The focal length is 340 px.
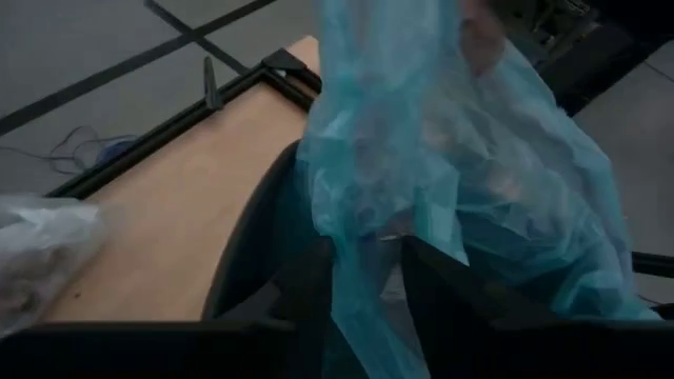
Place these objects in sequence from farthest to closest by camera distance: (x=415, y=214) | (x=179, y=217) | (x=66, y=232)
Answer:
(x=179, y=217) > (x=66, y=232) > (x=415, y=214)

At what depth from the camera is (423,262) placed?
0.09 meters

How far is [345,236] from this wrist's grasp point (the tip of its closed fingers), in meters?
0.009

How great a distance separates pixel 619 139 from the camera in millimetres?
2352

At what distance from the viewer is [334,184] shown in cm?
11.1

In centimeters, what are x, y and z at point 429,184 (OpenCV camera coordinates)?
(2.9, -0.3, 11.0)

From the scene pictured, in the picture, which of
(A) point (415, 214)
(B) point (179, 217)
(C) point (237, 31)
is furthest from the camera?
(C) point (237, 31)

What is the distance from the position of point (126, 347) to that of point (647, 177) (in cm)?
300.0

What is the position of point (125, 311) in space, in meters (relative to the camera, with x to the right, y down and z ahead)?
(-0.229, 0.127, 0.362)

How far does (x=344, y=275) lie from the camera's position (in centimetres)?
11.2

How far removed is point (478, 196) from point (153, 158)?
0.46 m

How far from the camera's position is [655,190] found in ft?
7.15

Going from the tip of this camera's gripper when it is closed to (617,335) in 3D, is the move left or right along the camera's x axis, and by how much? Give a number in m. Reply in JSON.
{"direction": "right", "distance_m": 0.019}

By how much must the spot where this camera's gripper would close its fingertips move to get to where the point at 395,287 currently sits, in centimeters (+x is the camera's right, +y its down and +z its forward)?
(0.9, 1.3, 0.4)

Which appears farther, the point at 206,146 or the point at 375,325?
the point at 206,146

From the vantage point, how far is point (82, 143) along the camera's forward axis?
4.313ft

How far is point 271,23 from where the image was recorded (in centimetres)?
203.8

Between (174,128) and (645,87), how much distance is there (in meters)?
3.73

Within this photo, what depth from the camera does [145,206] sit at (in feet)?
1.39

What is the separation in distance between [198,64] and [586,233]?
6.191ft

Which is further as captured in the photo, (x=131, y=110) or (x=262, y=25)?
(x=262, y=25)

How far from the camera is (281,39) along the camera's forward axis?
1994mm

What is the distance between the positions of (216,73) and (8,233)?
5.148ft

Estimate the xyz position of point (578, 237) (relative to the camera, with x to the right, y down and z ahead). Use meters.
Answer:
(0.092, 0.017, 0.129)

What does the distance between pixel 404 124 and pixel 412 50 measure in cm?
2.8

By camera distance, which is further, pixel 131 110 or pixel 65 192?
pixel 131 110

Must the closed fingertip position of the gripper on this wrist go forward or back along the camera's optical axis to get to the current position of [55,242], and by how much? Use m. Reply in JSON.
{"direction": "forward", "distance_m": 0.219}
